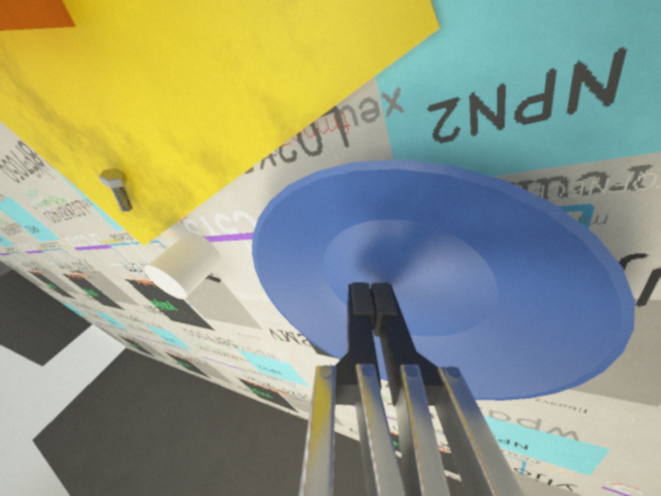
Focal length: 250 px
[request] The spot at pixel (x=166, y=460) vs the bolt @ (x=117, y=185): is the first one nearer the camera? (Y/N)
[reply] N.
[request] the depth at the cylinder @ (x=184, y=265)?
[reply] 18.1 centimetres.
[request] how much behind the spot at pixel (x=248, y=373) is the spot at pixel (x=152, y=415)
[reply] 22.2 centimetres.
[request] Compute the norm of the vector from the bolt @ (x=117, y=185) to the cylinder @ (x=184, y=265).
[reply] 7.0 centimetres.
[request] Which is nearer to us in this shot, the plate @ (x=448, y=273) or the spot at pixel (x=97, y=204)?
[reply] The plate @ (x=448, y=273).
[request] How far back from the lens is the spot at pixel (x=224, y=202)?
[reply] 15.9 centimetres.
[request] Give me the depth of the spot at pixel (x=67, y=161).
[reply] 19.6 centimetres.
[request] Camera-to-spot at pixel (x=650, y=63) range?
[reply] 6.1 centimetres.
